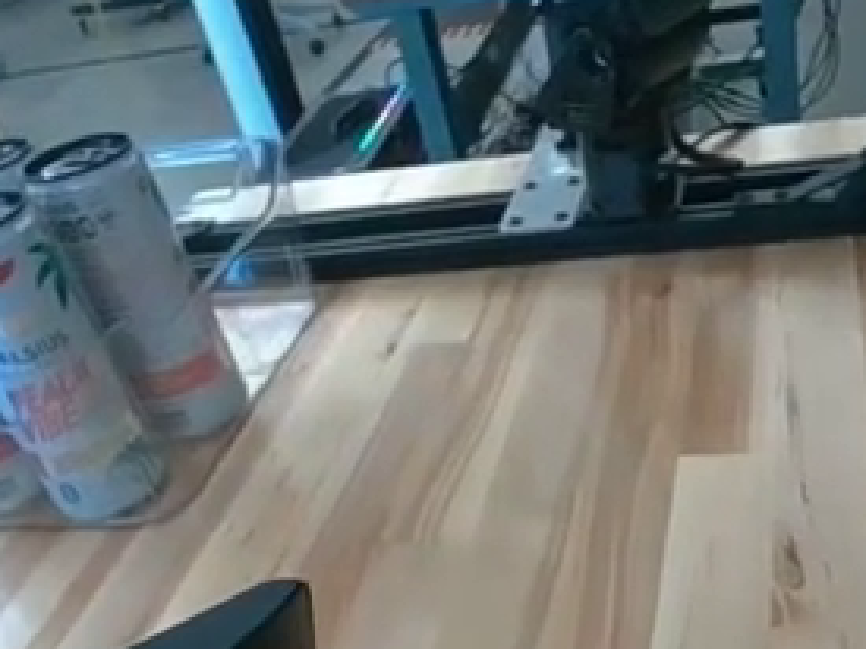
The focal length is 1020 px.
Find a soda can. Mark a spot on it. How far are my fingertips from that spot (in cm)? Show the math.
Where the fingertips would meet: pixel (649, 632), depth ≈ 11.0 cm
Soda can: pixel (96, 196), depth ≈ 48.0 cm
Ahead = object depth − fingertip depth = 48.0 − 11.0 = 37.0 cm
Right of the fingertips ≈ -22.7 cm
Down from the fingertips ≈ -14.0 cm
Distance = √(ahead² + right² + down²) = √(37.0² + (-22.7)² + (-14.0)²) = 45.6 cm
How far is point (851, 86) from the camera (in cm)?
256.5
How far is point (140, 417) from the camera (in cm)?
52.4
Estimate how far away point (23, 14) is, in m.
4.529
